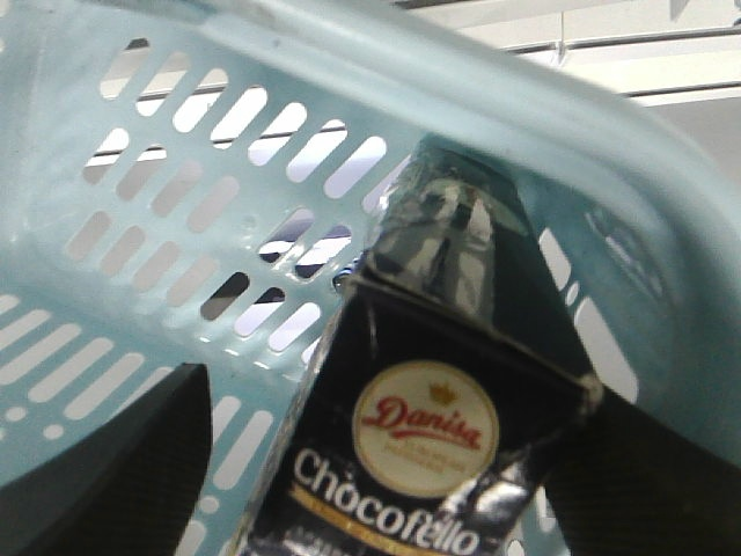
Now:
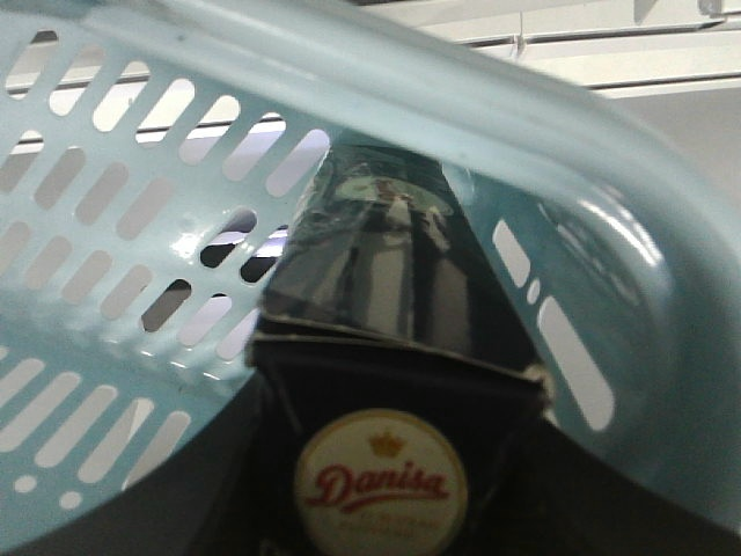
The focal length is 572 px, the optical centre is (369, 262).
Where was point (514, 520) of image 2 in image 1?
on the gripper
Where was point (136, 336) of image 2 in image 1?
[196, 323]
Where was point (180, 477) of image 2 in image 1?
on the gripper
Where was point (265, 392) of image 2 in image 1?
on the gripper
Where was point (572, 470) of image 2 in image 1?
on the gripper
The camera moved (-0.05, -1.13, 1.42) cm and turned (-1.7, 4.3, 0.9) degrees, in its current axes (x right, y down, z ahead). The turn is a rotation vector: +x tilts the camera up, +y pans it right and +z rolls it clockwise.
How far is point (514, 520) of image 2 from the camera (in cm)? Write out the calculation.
Match in image 1: it moves with the camera, so can't triangulate
Depth ≈ 8.0 cm
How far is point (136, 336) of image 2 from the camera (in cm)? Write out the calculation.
Match in image 1: (196, 323)
Lens distortion: small
Without the rotation = (196, 323) rotated by (1.7, -4.3, -0.9) degrees = (149, 310)
Disparity in y = 310 − 336 = -26 px
Pixels from centre = 310 − 262 = 48 px
Depth = (focal length × move down − pixels from centre × move ahead) / disparity = (572 × (-1.13) − 48 × 1.42) / (-26) = (-646.36 − 68.16) / (-26) = -714.52 / (-26) = 27.5 cm
